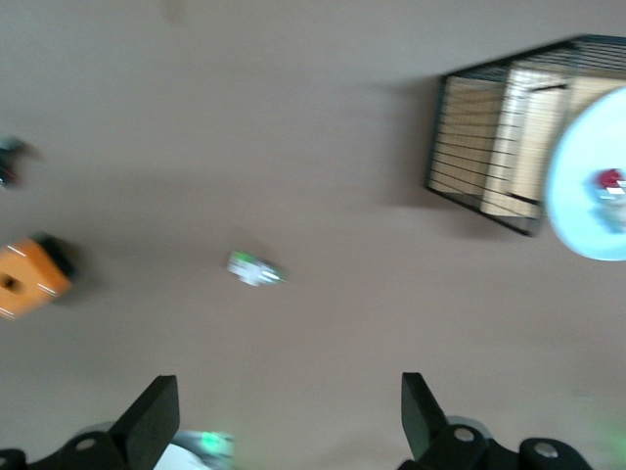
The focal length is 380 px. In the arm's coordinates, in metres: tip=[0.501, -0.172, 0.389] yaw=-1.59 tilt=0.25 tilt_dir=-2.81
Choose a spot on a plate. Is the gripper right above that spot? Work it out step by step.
Plate: pixel (578, 211)
Going straight down, the gripper lands at: (283, 195)
Gap right in the picture ≈ 0.318 m
Gap up in the picture ≈ 0.004 m
Picture right, in the arm's axes = (cos(yaw), sin(yaw)) = (cos(-1.59), sin(-1.59)) = (-0.019, -1.000)
Picture up, in the arm's axes = (-sin(yaw), cos(yaw)) = (1.000, -0.019)
Move = gap right × picture right + gap up × picture up = 0.318 × (-0.019, -1.000) + 0.004 × (1.000, -0.019) = (-0.002, -0.318) m
Goal = tip + move = (0.501, -0.172) + (-0.002, -0.318) = (0.499, -0.490) m
Distance to move = √((-0.002)² + (-0.318)²) = 0.318 m
Lined up (within 0.02 m)? 0.318 ≥ 0.02, so no
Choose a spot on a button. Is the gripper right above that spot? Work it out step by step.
Button: pixel (608, 185)
Going straight down, the gripper lands at: (283, 195)
Gap right in the picture ≈ 0.339 m
Gap up in the picture ≈ 0.034 m
Picture right, in the arm's axes = (cos(yaw), sin(yaw)) = (cos(-1.59), sin(-1.59)) = (-0.019, -1.000)
Picture up, in the arm's axes = (-sin(yaw), cos(yaw)) = (1.000, -0.019)
Move = gap right × picture right + gap up × picture up = 0.339 × (-0.019, -1.000) + 0.034 × (1.000, -0.019) = (0.028, -0.340) m
Goal = tip + move = (0.501, -0.172) + (0.028, -0.340) = (0.529, -0.512) m
Distance to move = √(0.028² + (-0.340)²) = 0.341 m
Lined up (within 0.02 m)? 0.341 ≥ 0.02, so no
